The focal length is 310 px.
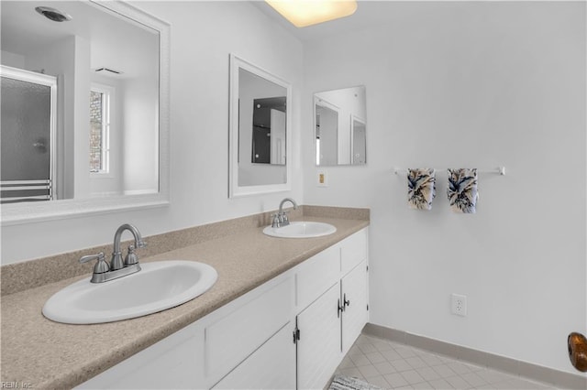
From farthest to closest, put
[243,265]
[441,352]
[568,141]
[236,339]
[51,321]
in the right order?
[441,352] > [568,141] > [243,265] > [236,339] > [51,321]

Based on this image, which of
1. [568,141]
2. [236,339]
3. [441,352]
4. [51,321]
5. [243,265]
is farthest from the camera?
[441,352]

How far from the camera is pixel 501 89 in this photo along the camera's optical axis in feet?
6.20

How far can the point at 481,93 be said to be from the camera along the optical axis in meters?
1.94

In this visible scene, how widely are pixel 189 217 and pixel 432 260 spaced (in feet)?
5.24

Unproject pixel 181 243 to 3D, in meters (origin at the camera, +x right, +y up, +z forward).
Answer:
(-0.54, -0.23, 1.50)

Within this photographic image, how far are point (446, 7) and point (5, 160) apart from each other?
94.6 inches

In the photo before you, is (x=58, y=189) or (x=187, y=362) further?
(x=58, y=189)

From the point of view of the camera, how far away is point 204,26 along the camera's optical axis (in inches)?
63.9

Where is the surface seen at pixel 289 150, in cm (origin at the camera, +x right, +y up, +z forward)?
(-3, 34, 241)

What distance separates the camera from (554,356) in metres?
1.81

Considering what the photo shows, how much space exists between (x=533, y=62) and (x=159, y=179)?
7.01 feet

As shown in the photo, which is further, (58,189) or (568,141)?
(568,141)

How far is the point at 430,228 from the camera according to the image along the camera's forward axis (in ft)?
6.97

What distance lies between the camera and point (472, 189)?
6.17ft

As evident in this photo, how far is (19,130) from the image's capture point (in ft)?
3.18

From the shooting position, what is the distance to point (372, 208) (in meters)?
2.31

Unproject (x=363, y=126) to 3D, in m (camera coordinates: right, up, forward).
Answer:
(0.52, 0.51, 2.32)

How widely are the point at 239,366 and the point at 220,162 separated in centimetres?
107

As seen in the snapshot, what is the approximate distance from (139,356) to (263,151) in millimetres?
1546

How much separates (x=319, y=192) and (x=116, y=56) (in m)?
1.66

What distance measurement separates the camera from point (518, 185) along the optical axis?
1.86 m

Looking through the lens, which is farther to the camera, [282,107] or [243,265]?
[282,107]
